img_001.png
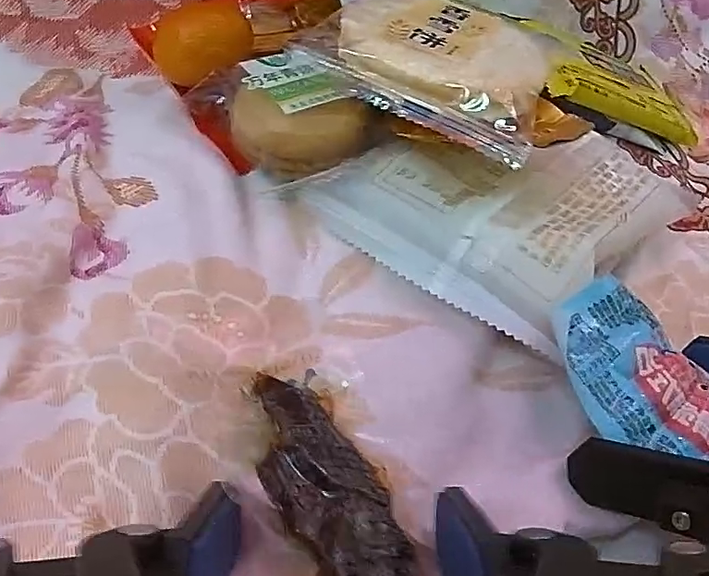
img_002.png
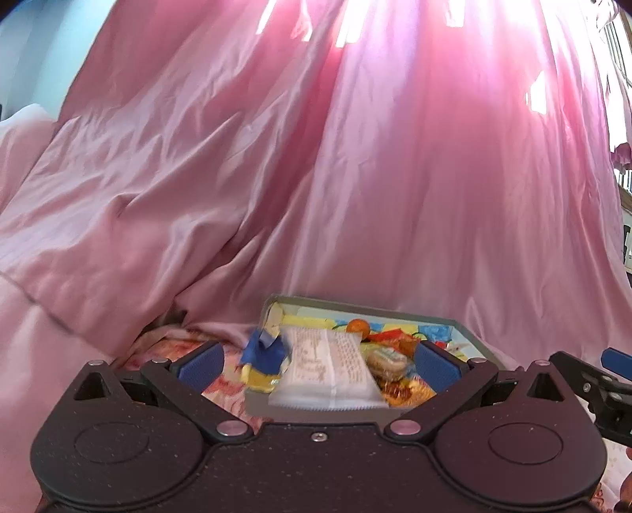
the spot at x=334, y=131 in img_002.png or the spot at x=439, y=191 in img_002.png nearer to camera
The spot at x=334, y=131 in img_002.png.
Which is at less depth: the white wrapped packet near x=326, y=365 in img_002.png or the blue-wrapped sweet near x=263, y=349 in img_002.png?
The white wrapped packet.
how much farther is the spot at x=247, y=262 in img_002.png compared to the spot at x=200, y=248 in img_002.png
6.8cm.
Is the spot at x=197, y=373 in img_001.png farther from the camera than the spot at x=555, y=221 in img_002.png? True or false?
False.
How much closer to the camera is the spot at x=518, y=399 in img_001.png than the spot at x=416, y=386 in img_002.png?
12.6cm.
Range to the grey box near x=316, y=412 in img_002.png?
25.6cm.
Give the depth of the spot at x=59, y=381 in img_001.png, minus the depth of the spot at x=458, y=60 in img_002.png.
-29.3cm.
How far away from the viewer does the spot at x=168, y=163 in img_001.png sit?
22.4cm.
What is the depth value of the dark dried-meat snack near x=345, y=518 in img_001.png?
13.8cm.
